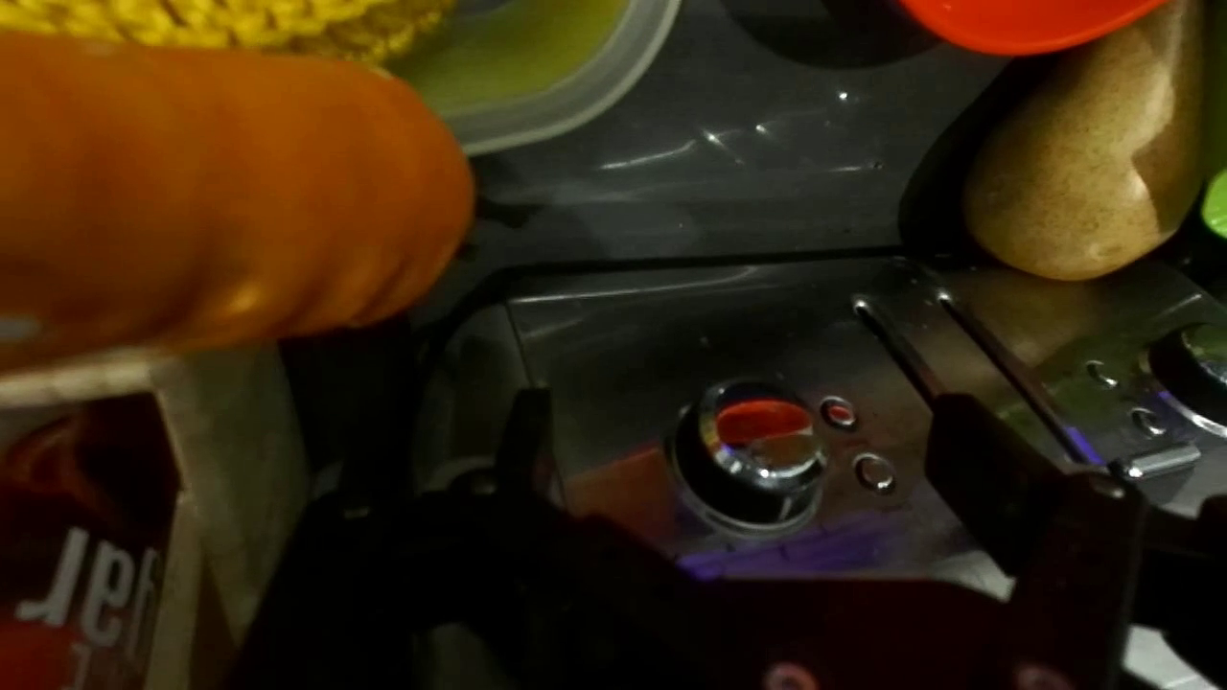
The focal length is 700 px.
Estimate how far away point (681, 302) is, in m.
0.21
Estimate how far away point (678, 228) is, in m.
0.24
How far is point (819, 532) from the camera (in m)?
0.16
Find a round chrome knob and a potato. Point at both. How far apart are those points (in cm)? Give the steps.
Round chrome knob: at (756, 445), depth ≈ 15.8 cm
Potato: at (1074, 173), depth ≈ 21.6 cm
Gap across the image ≈ 13.2 cm
Depth gap = 21.6 − 15.8 = 5.8 cm
Straight-line distance = √(gap across the image² + depth gap²) = √(13.2² + 5.8²) = 14.4 cm
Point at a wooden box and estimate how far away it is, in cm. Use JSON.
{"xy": [229, 478], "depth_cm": 14.2}
